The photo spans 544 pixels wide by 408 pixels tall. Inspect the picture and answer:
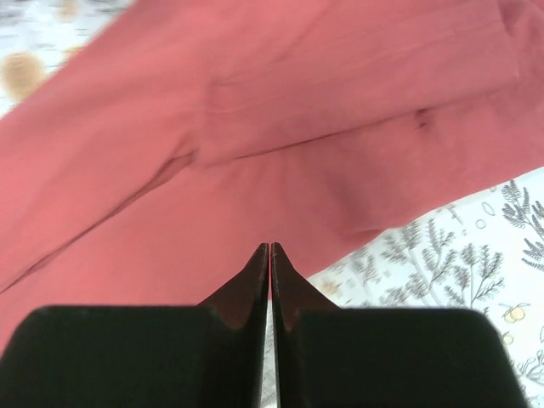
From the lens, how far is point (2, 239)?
300 mm

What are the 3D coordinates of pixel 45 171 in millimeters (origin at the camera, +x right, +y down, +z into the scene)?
(-193, -31, 282)

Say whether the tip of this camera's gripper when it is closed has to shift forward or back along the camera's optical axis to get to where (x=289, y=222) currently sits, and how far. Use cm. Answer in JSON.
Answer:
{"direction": "forward", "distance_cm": 9.8}

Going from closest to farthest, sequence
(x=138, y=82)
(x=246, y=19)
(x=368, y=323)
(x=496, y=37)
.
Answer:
(x=368, y=323)
(x=496, y=37)
(x=246, y=19)
(x=138, y=82)

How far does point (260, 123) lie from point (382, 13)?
0.349 feet

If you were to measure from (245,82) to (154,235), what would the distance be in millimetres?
141

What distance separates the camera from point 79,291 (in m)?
0.293

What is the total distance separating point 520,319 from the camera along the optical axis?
23.2 centimetres

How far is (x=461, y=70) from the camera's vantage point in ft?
0.674

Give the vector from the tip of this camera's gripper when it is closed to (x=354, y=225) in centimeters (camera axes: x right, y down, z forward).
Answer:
(6.0, -0.6, 8.9)

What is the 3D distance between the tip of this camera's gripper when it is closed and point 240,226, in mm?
108

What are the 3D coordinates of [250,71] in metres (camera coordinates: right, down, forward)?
(-0.016, -0.098, 0.239)

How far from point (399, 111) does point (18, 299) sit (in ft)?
1.190

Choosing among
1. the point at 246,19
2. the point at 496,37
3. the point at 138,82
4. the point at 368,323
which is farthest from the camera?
the point at 138,82

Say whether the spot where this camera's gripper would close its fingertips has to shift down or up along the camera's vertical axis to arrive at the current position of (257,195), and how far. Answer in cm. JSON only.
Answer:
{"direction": "up", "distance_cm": 2.9}

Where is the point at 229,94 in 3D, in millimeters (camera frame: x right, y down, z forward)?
(-31, -82, 242)

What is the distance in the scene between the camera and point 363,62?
21.9 centimetres

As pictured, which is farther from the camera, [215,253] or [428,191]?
[215,253]

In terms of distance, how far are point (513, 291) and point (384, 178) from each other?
0.120m

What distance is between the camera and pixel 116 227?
0.276 metres

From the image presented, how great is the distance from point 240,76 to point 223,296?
19.3cm

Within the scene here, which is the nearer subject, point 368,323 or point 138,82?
point 368,323

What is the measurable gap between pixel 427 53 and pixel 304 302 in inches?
7.71

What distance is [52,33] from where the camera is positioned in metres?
0.263

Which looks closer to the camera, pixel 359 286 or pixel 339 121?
pixel 339 121

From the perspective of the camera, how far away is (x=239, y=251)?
258 mm

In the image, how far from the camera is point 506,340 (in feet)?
0.775
